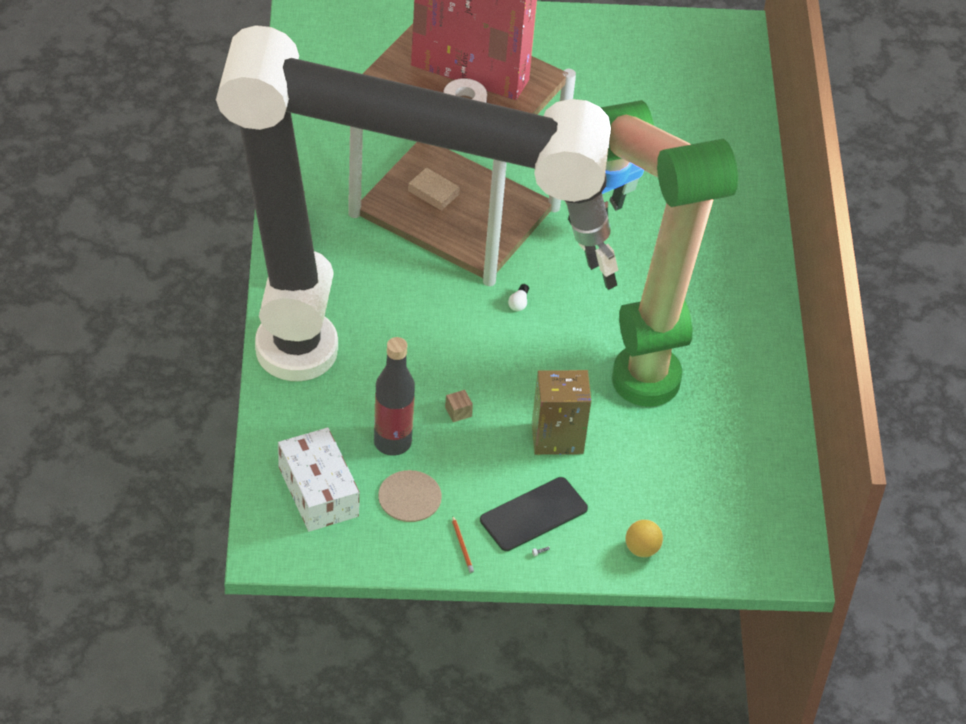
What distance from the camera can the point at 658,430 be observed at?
12.476 feet

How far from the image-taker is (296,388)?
12.519 ft

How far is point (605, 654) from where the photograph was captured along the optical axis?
444.4 centimetres

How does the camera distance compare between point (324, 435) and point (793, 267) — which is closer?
point (324, 435)

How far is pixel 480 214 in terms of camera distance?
406.4 cm

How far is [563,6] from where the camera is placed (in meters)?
4.445

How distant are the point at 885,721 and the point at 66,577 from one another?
1.538 meters

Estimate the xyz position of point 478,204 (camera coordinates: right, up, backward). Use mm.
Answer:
(-8, 267, -4079)

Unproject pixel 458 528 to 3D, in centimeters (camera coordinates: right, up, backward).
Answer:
(-3.7, -25.3, -364.8)

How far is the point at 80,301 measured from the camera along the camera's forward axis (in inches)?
194.10

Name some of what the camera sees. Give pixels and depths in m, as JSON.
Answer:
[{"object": "bulb", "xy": [519, 298], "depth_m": 3.928}, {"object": "coaster", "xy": [410, 495], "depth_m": 3.686}]

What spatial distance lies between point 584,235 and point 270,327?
0.535m

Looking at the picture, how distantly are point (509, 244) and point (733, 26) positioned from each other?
722 millimetres

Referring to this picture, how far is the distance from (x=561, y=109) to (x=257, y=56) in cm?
44.2

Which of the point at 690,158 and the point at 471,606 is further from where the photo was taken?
the point at 471,606

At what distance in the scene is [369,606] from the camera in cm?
448.3

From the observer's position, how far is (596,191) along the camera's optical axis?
11.294ft

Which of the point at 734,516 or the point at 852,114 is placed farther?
the point at 852,114
